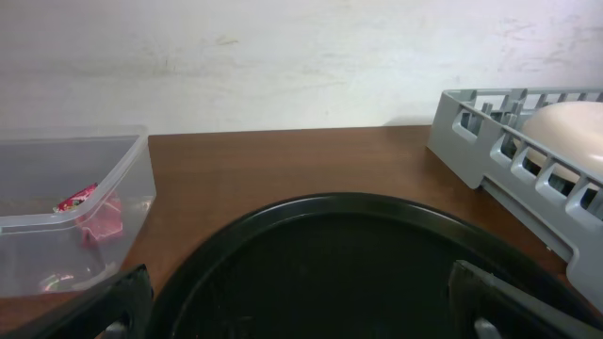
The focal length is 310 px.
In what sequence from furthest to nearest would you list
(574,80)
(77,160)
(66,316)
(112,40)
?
(574,80) → (112,40) → (77,160) → (66,316)

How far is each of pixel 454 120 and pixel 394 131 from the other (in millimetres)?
149

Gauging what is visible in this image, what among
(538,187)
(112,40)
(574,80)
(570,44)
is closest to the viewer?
(538,187)

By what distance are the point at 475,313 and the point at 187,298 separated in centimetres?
25.3

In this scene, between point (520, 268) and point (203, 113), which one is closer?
point (520, 268)

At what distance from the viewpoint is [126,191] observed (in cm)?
31.1

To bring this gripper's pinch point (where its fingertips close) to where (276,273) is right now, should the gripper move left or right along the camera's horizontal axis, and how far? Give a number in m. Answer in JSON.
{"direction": "left", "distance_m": 0.025}

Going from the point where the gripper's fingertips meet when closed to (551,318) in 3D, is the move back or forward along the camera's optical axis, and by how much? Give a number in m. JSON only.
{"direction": "back", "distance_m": 0.035}

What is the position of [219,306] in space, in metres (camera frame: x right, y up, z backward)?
(-0.074, -0.120, -0.269)

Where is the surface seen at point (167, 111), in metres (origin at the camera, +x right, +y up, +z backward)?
(-0.259, 0.112, -0.581)

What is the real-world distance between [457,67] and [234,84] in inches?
17.17

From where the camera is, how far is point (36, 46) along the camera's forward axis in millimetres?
498

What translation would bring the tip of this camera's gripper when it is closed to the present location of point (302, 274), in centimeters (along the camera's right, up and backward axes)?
(0.1, -6.9, -20.6)

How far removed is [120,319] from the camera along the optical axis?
0.263 ft

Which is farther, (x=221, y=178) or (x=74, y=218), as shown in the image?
(x=221, y=178)

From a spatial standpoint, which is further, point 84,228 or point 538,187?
point 538,187

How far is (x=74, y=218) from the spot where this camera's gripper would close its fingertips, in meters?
0.22

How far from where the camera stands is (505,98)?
54.5 centimetres

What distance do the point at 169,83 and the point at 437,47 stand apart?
0.50 m

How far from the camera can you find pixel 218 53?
1.758 feet

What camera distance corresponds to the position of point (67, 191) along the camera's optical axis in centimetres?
40.5

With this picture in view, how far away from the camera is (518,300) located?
0.07 metres

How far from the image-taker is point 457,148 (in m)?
0.47

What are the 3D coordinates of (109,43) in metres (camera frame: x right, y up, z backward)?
(-0.323, 0.212, -0.507)

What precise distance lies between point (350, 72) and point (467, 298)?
1.790 ft

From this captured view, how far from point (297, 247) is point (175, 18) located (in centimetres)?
42.4

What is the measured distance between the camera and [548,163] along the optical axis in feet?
1.09
